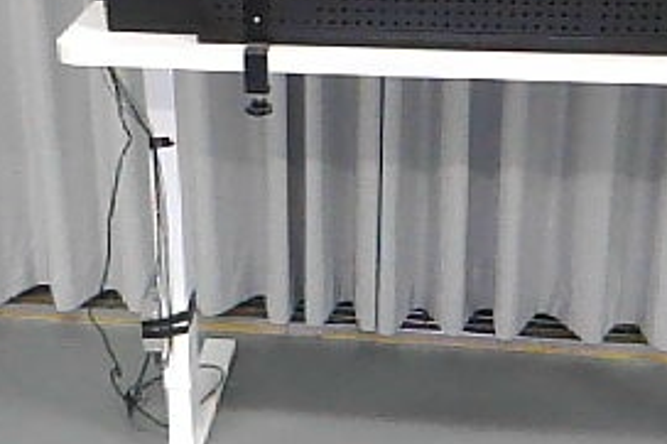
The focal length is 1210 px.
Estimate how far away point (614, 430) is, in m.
2.22
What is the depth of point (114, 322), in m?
2.48
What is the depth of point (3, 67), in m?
2.34
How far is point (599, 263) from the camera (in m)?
2.30
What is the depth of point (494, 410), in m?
2.23
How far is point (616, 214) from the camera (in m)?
2.27
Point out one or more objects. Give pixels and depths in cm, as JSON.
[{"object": "black power cable", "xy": [131, 126], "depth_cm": 228.0}]
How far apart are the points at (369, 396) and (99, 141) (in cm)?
73.6
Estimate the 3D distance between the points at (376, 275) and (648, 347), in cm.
56.4
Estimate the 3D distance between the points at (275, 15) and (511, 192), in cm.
90.7
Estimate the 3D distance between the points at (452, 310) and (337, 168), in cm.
36.4
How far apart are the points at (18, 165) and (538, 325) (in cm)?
109.6
